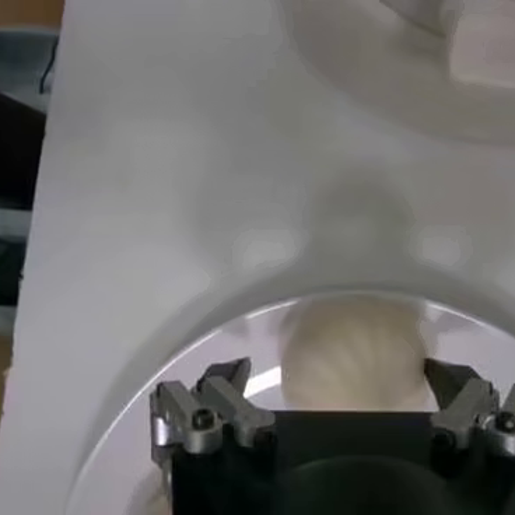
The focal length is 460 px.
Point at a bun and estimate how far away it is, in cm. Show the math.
Location: (353, 354)
Edges: (280, 352), (427, 352)
Apparent span = 427 − 280 = 147 px
Real span ≈ 7.9 cm
Distance = focal length × real span / apparent span = 460 × 7.9 / 147 = 24.7 cm
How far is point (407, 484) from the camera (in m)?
0.12
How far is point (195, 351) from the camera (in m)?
0.24
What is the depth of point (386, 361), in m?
0.25
